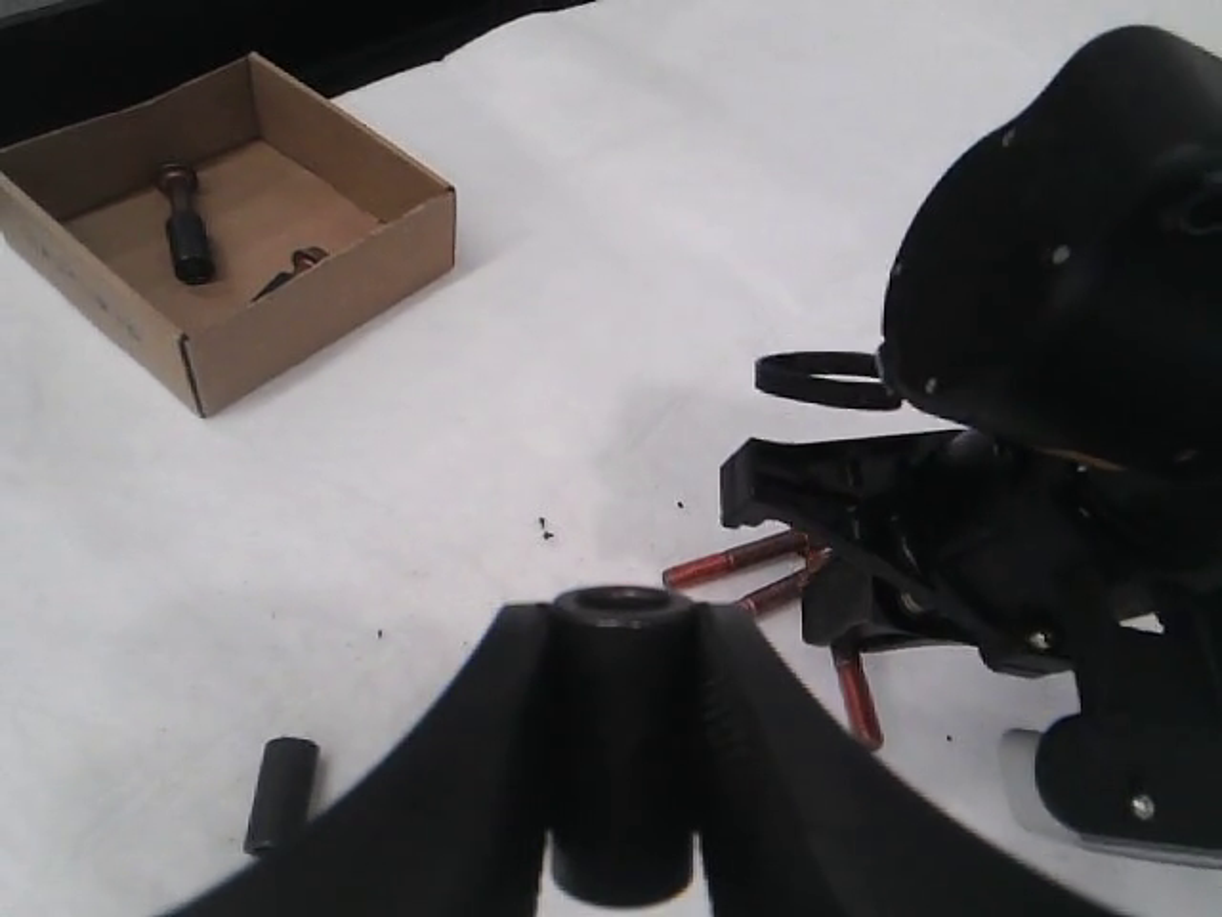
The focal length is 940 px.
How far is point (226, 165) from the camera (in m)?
0.505
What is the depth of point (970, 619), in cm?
25.1
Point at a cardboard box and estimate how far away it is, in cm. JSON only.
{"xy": [294, 176], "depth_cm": 50.8}
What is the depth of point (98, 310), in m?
0.409
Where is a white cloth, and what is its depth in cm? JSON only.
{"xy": [694, 180], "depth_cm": 56.2}
